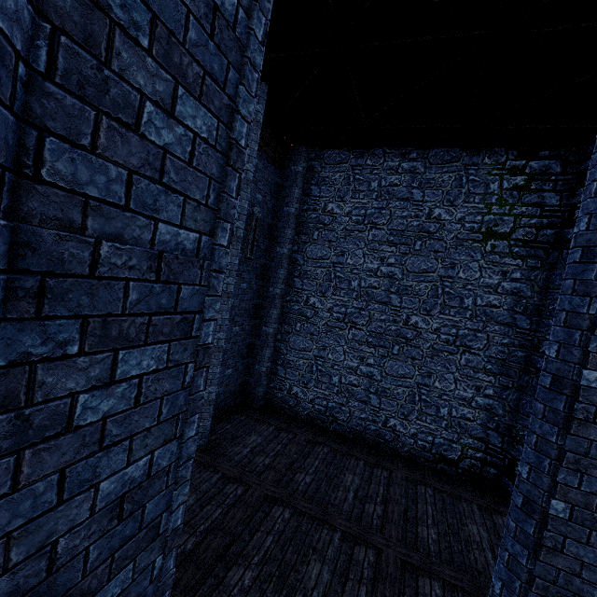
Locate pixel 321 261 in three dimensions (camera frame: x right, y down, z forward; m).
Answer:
(0.83, -1.33, 10.81)

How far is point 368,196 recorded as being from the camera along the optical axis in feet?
33.5

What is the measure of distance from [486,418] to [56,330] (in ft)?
35.0

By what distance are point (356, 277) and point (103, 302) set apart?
9388 millimetres

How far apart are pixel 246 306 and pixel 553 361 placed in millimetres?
8542

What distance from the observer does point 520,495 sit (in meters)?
3.61

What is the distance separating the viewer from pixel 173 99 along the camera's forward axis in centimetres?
162

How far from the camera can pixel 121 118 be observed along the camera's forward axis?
139cm

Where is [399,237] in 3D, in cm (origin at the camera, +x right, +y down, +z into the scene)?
(334, -201, 984)

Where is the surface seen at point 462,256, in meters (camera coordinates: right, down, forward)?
(5.03, -1.30, 9.17)

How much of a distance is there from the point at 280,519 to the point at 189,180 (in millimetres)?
6980

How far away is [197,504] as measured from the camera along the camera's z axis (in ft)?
20.6

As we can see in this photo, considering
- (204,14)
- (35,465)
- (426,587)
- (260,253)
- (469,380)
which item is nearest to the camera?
(35,465)

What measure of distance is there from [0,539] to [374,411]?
32.9ft

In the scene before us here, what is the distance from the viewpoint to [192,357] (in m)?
2.16

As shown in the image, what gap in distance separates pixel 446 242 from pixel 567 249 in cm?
291

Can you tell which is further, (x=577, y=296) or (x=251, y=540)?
(x=251, y=540)

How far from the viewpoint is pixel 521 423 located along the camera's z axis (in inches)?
324

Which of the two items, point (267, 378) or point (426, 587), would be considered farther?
point (267, 378)

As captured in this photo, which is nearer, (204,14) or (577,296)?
(204,14)

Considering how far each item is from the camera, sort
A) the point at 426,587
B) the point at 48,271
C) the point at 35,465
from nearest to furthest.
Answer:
the point at 48,271 → the point at 35,465 → the point at 426,587

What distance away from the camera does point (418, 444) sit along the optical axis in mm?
9562

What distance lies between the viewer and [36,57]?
1.07m
